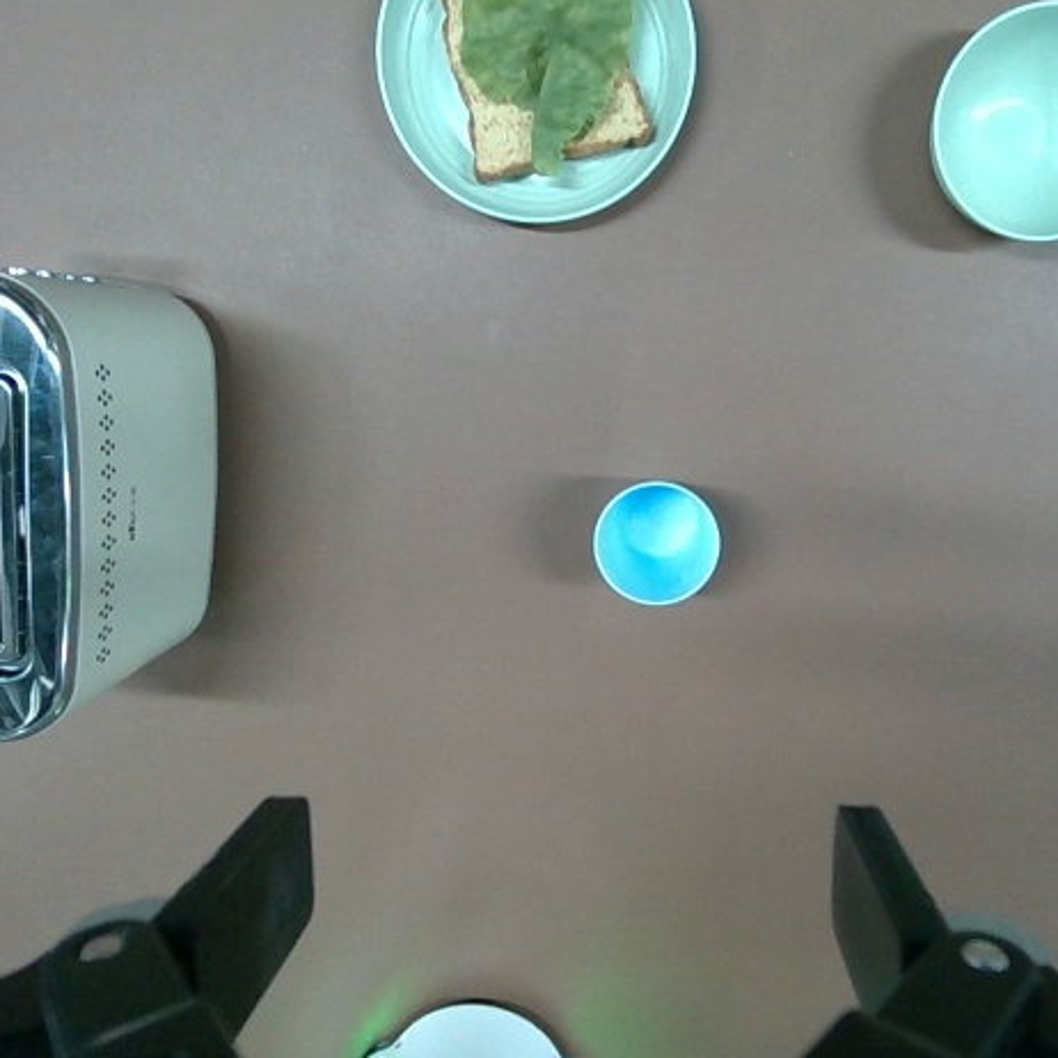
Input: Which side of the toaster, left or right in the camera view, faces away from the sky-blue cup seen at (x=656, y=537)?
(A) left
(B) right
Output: (A)
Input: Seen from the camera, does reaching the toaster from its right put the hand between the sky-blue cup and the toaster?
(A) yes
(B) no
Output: (A)
